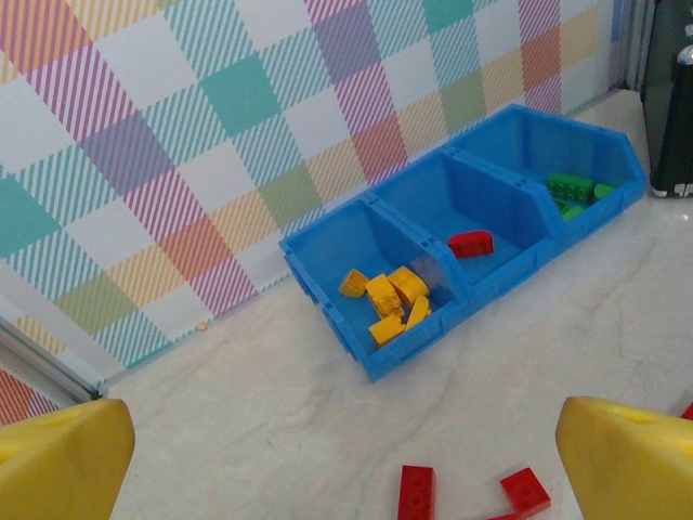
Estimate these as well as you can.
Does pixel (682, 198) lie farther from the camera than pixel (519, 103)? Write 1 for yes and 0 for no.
0
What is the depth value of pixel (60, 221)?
About 0.580 metres from the camera.
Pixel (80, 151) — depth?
Estimated at 0.548 metres.
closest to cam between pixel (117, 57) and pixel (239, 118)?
It's pixel (117, 57).
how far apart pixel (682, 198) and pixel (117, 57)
The distance is about 0.775 metres.
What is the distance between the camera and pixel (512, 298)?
Around 0.566 metres.
